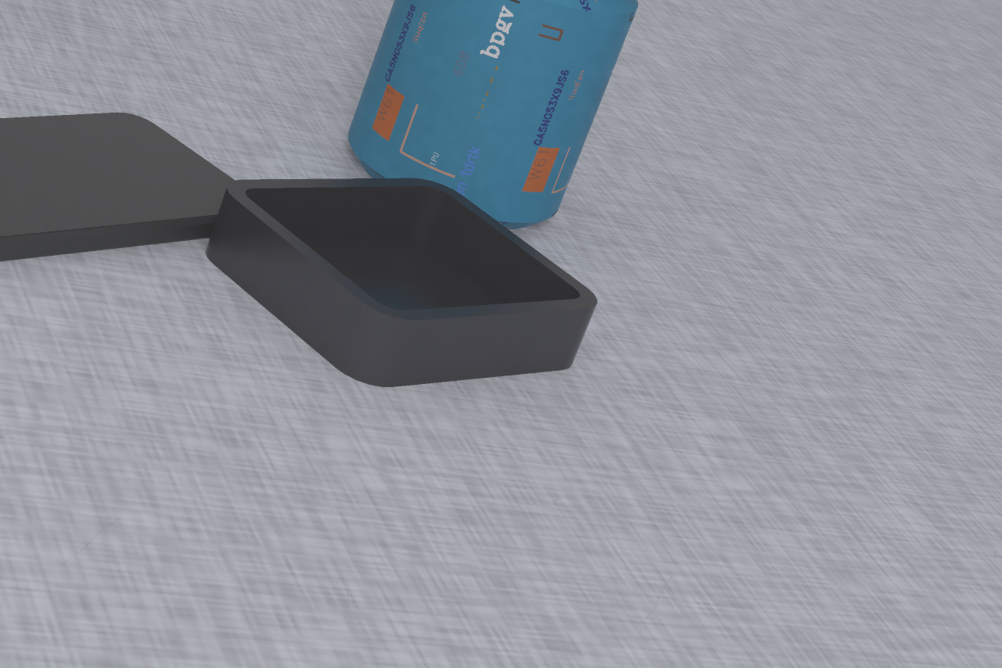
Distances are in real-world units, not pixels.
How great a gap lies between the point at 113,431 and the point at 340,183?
6.91 inches

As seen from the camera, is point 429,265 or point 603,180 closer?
point 429,265

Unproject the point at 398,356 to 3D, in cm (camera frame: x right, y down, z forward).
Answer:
(-3.0, 0.7, 68.6)

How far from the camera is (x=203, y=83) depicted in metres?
0.87

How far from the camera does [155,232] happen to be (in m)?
0.72

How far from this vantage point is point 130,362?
2.123 ft

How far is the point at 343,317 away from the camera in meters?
0.69

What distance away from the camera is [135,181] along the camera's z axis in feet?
2.43

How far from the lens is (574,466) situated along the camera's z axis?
2.254ft

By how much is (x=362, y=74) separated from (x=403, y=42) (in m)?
0.13

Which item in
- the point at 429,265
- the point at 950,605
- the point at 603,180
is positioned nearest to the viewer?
the point at 950,605

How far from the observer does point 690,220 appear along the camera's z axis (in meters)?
0.92

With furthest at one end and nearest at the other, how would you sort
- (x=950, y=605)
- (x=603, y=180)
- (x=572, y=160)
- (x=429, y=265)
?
(x=603, y=180)
(x=572, y=160)
(x=429, y=265)
(x=950, y=605)

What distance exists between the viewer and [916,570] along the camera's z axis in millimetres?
706

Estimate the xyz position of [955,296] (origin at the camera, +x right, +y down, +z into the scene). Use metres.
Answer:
(0.186, -0.015, 0.955)

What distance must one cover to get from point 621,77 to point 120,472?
52.6cm

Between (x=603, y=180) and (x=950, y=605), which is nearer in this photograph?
(x=950, y=605)

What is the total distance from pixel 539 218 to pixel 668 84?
0.866ft

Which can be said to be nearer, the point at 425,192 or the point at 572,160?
the point at 425,192

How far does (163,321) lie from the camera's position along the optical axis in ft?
2.22

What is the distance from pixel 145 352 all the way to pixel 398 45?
207 mm

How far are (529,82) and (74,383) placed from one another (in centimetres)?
24.2

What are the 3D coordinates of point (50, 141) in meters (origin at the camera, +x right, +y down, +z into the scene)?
(-0.144, -0.061, 0.745)
